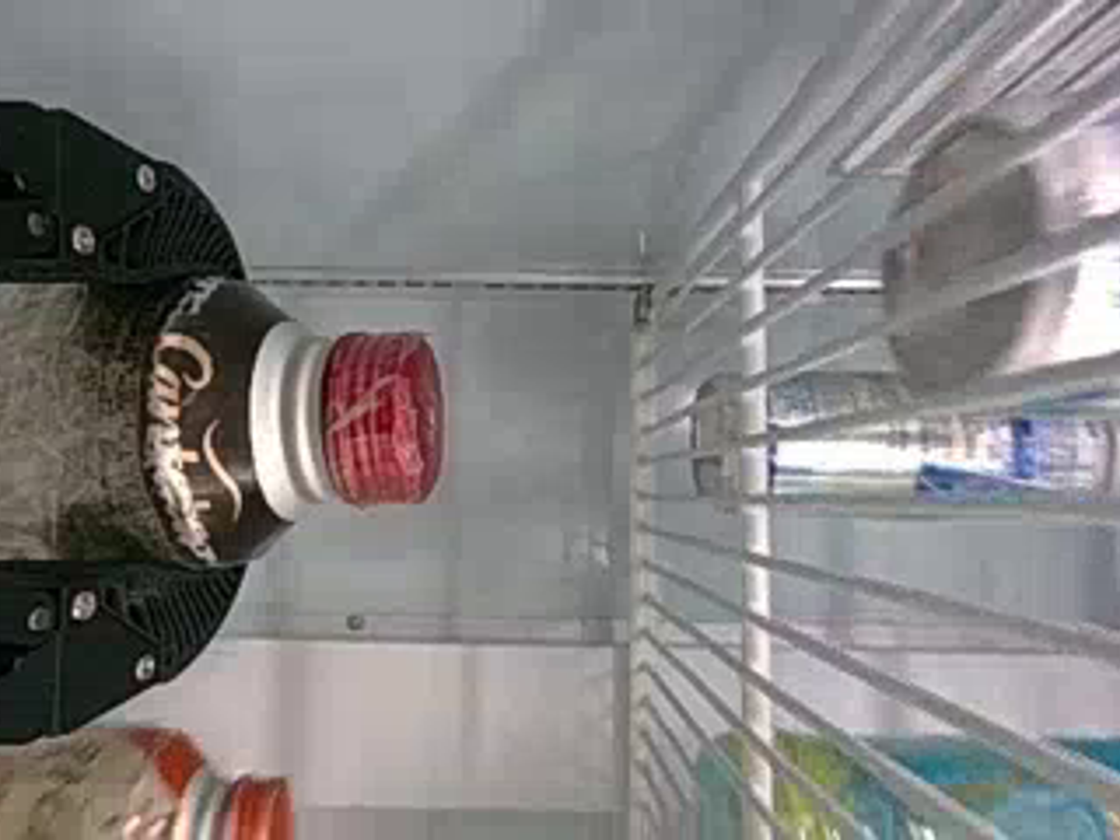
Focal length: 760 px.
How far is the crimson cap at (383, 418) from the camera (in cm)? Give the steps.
Actual size ≈ 3.4 cm
Edges: (383, 334), (383, 502)
Apparent size = 502 - 334 = 168 px
Distance from the camera = focal length × actual size / apparent size = 760 × 3.4 / 168 = 15.4 cm
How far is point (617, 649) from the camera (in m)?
0.395
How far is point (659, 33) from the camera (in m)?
0.187
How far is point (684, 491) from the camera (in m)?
0.373
